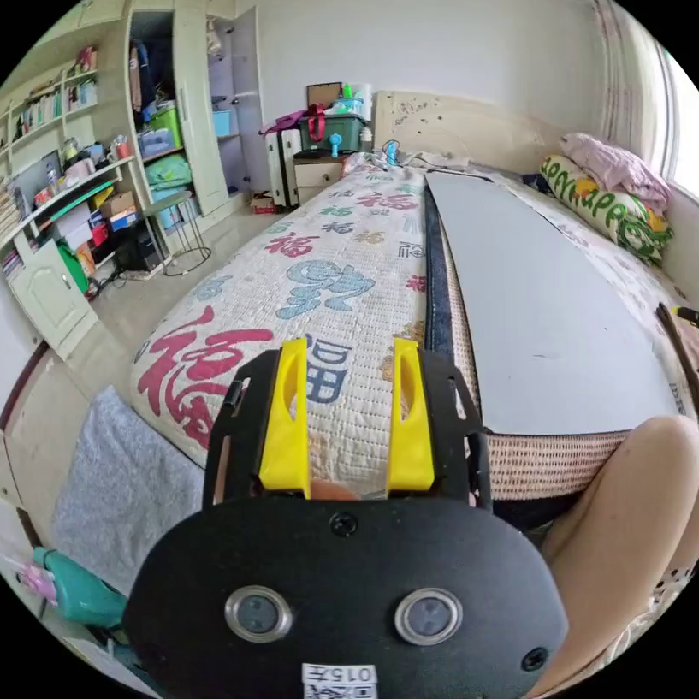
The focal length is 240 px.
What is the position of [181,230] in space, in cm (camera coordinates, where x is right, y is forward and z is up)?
(-203.5, 226.5, 140.6)

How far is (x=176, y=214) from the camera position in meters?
2.20

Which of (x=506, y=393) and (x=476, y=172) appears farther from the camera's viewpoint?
(x=476, y=172)

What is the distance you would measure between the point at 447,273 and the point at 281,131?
2869 mm

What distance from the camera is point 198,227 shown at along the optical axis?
8.204 feet

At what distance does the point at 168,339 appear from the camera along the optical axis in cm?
41.6

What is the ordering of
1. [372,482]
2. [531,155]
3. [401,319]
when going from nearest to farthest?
1. [372,482]
2. [401,319]
3. [531,155]

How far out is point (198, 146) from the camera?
76.86 inches

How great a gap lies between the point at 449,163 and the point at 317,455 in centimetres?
276.0

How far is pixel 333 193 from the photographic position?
1141 millimetres

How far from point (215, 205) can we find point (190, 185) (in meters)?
0.49

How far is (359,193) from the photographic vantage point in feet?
3.63

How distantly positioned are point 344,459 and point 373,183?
158.4cm

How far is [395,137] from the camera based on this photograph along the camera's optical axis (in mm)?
2119

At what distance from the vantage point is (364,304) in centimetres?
50.8

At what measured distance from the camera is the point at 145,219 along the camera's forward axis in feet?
5.14

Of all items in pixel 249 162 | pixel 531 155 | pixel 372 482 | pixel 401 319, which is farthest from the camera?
pixel 249 162

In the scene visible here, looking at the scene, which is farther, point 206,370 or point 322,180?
point 322,180

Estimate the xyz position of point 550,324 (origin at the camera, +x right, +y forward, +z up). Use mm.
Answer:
(430, 407, 47)

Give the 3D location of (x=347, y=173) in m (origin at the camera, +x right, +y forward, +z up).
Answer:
(-0.016, 1.892, 1.646)

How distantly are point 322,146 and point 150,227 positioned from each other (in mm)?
2047

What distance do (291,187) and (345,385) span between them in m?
2.97

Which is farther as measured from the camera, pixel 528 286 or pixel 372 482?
pixel 528 286
